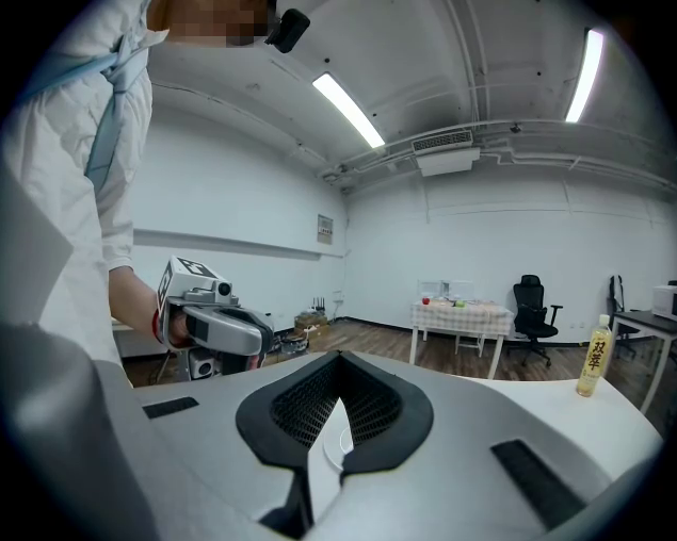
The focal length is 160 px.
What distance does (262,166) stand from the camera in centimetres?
203.0

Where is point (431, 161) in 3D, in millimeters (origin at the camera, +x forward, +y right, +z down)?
(1976, 1406, -1669)

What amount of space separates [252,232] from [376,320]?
270.4 centimetres

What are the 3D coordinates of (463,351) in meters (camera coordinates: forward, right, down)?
(1.769, 1.742, 1.139)

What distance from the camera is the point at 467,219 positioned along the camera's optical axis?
2.15 metres

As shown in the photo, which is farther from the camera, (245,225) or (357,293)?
(357,293)

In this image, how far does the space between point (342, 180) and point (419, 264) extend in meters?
2.27

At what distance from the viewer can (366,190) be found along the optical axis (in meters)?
3.30

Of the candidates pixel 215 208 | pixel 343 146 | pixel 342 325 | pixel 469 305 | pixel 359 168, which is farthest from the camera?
pixel 342 325

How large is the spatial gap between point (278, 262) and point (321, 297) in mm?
1130

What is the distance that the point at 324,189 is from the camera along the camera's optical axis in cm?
302.8

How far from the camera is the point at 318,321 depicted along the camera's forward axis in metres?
2.74

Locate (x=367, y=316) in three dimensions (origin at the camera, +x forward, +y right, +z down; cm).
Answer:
(324.5, 59.7, 96.5)

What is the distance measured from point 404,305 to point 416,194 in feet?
6.81

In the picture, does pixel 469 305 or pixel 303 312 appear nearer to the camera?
pixel 469 305

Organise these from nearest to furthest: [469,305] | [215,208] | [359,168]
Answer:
[469,305]
[215,208]
[359,168]

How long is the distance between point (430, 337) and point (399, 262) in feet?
4.73

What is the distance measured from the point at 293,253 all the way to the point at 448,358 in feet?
9.01

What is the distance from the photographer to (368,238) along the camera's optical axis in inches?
128.78

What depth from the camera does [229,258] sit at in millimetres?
1857

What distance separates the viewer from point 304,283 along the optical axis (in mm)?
2806

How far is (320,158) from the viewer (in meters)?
2.27

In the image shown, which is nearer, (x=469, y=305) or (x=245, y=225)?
(x=469, y=305)
